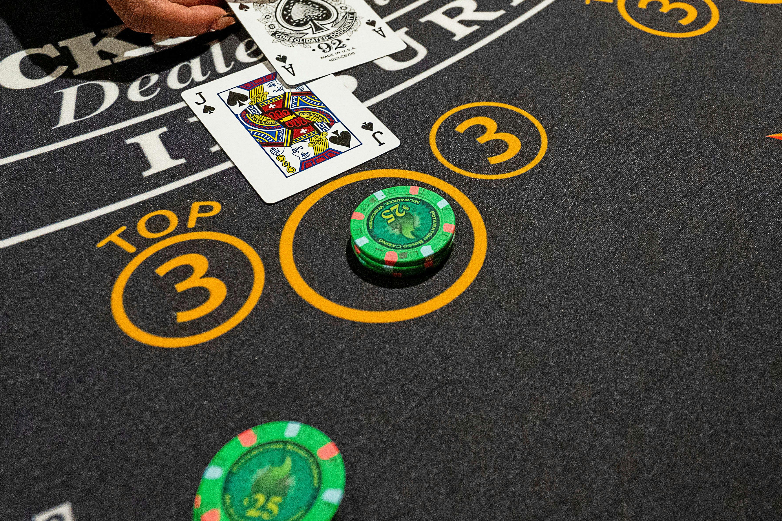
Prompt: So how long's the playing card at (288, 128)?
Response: 82 mm

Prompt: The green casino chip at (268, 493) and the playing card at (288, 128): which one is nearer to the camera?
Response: the green casino chip

